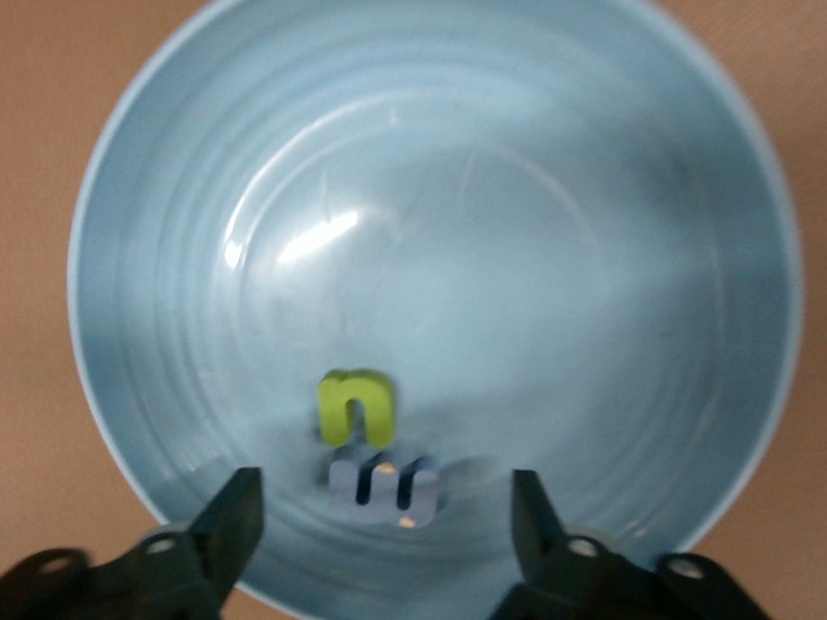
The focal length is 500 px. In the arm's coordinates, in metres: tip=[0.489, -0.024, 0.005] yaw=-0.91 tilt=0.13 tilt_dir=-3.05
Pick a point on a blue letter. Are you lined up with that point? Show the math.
Blue letter: at (383, 483)
Spot straight below the gripper: (386, 503)
Error right in the picture ~ -0.001 m
Error up in the picture ~ 0.007 m
Picture right, in the arm's axes = (cos(yaw), sin(yaw)) = (cos(-0.91), sin(-0.91)) = (0.614, -0.790)
Picture up, in the arm's axes = (-sin(yaw), cos(yaw)) = (0.790, 0.614)
Move = error right * picture right + error up * picture up = -0.001 * (0.614, -0.790) + 0.007 * (0.790, 0.614) = (0.005, 0.005) m
New position = tip + move = (0.489, -0.024) + (0.005, 0.005) = (0.494, -0.019) m
Length of the move = sqrt(0.005**2 + 0.005**2) = 0.007 m
Lined up (within 0.02 m)? 0.007 < 0.02, so yes
